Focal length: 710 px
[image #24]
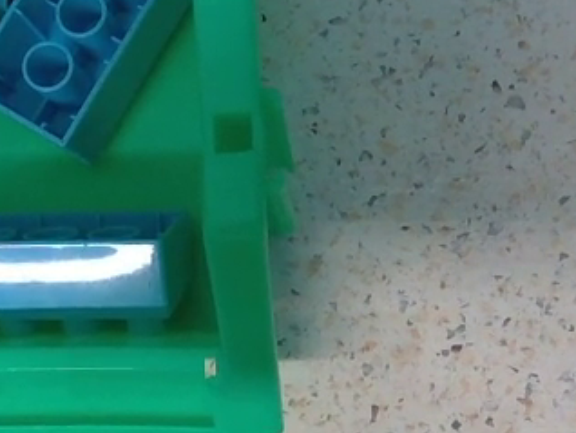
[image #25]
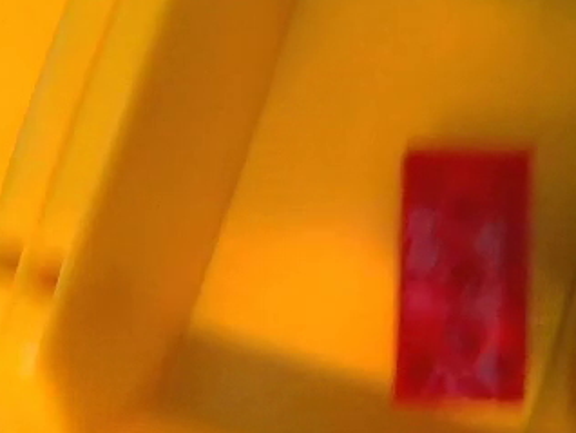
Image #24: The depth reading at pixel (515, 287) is 18.8 centimeters.
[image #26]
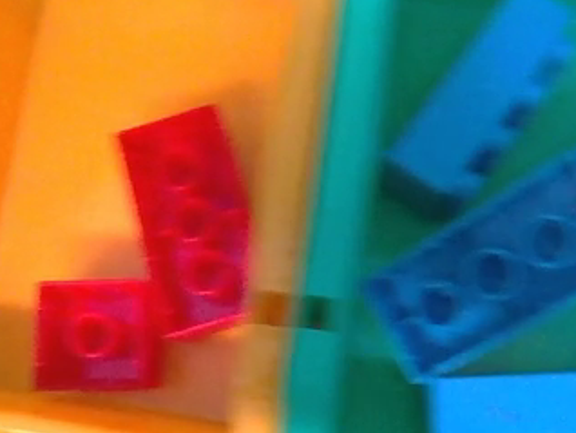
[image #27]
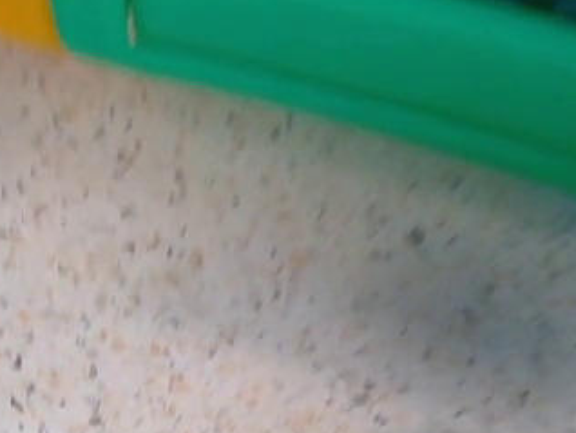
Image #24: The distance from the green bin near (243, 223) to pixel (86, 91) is 9.4 centimeters.
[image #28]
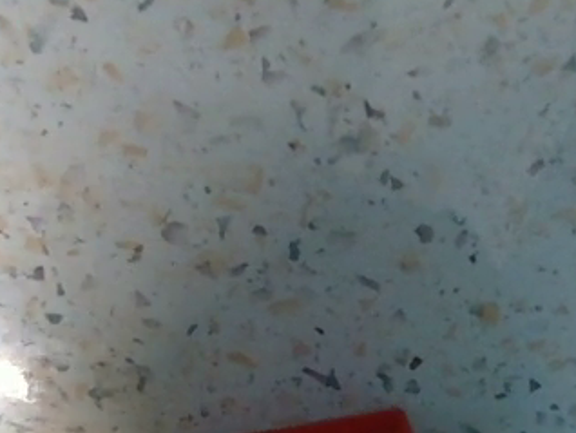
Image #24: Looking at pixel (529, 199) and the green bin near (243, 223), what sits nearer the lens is the green bin near (243, 223).
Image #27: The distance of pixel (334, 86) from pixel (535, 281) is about 6.4 centimeters.
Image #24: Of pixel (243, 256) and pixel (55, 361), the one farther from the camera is pixel (55, 361).
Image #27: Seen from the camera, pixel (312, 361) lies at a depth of 16.0 centimeters.
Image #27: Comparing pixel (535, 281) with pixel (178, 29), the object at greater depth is pixel (535, 281).
